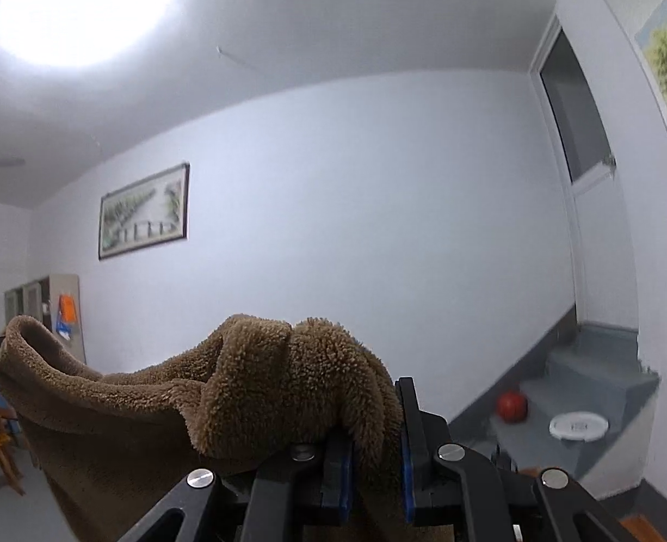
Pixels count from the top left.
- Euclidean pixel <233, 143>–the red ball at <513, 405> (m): 2.75
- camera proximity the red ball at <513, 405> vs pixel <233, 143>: red ball at <513, 405>
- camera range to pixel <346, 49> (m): 1.98
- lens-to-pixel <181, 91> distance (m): 2.19
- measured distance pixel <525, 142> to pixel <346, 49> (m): 1.43
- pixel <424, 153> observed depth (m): 2.14
